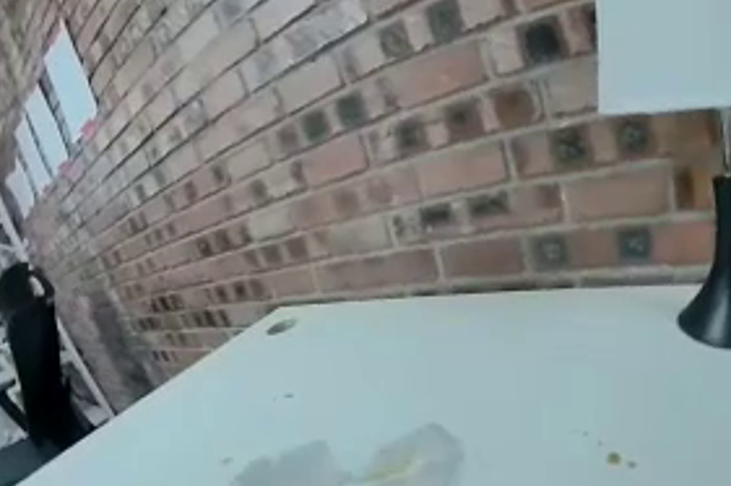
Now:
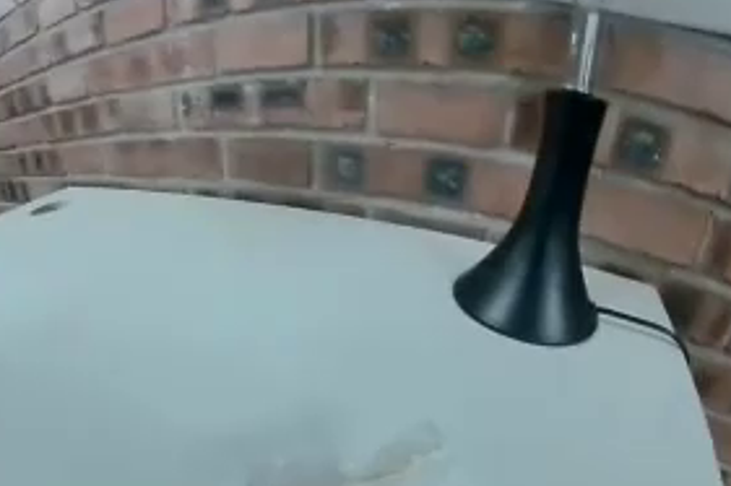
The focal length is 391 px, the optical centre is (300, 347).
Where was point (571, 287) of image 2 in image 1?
out of view
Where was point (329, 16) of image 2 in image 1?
[516, 140]
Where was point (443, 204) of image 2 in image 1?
[636, 263]
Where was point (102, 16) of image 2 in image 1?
[301, 165]
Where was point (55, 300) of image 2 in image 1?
[384, 394]
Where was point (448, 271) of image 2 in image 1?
[666, 314]
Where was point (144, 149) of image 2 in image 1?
[357, 267]
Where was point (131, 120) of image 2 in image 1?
[342, 245]
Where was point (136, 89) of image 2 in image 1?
[346, 220]
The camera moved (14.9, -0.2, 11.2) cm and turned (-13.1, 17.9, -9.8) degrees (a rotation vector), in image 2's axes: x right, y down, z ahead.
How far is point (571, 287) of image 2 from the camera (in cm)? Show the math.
Same point in image 1: out of view, so can't triangulate
Depth by eye ≈ 20.6 cm
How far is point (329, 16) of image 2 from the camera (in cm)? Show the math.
Same point in image 1: (516, 140)
Lens distortion: too large to triangulate
Depth by eye ≈ 28.9 cm
